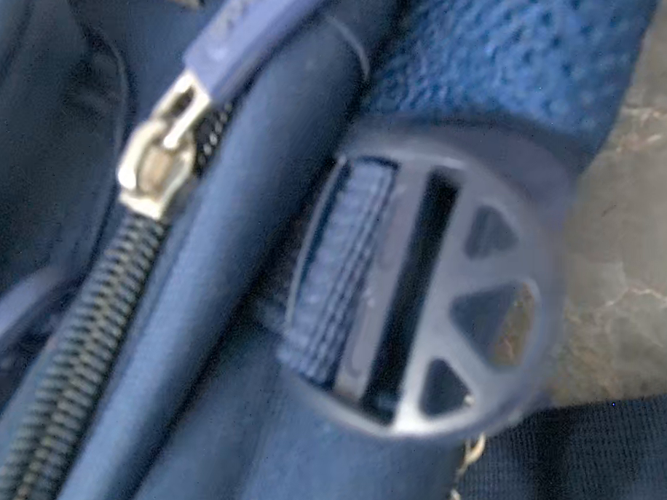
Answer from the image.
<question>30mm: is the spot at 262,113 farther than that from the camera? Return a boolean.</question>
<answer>True</answer>
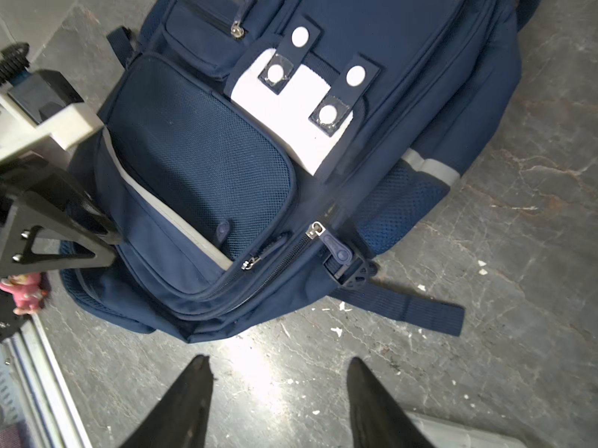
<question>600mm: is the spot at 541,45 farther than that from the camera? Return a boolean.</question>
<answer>False</answer>
